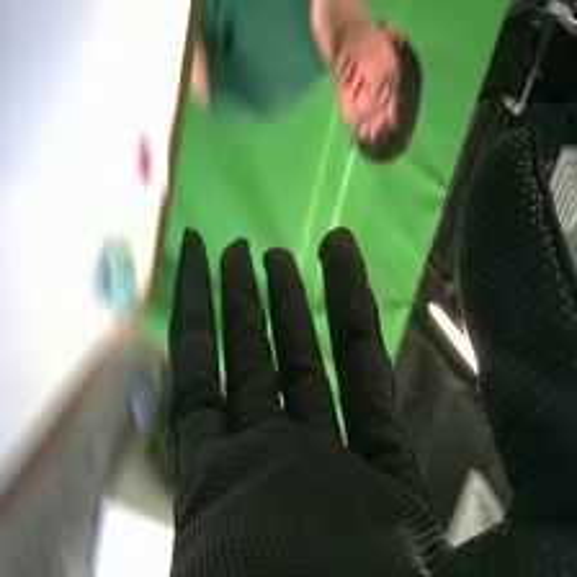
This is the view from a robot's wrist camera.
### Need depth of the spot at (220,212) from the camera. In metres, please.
Seen from the camera, the spot at (220,212) lies at a depth of 1.390 metres.

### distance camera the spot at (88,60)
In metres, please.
The spot at (88,60) has a depth from the camera of 0.215 metres.

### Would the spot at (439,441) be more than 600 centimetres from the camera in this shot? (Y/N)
N

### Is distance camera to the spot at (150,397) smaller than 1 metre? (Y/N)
N

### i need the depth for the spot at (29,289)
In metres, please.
The distance between the lens and the spot at (29,289) is 0.206 metres.

